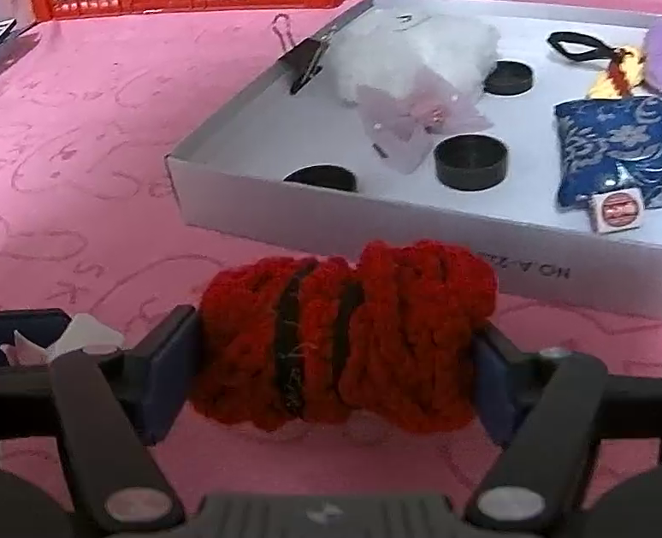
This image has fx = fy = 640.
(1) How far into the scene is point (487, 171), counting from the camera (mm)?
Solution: 267 mm
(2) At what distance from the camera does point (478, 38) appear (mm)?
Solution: 330 mm
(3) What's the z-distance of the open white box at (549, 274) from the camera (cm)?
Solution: 20.7 cm
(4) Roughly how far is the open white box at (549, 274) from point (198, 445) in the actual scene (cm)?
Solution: 12.7 cm
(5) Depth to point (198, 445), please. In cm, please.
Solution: 19.3 cm
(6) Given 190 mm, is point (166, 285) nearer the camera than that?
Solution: No
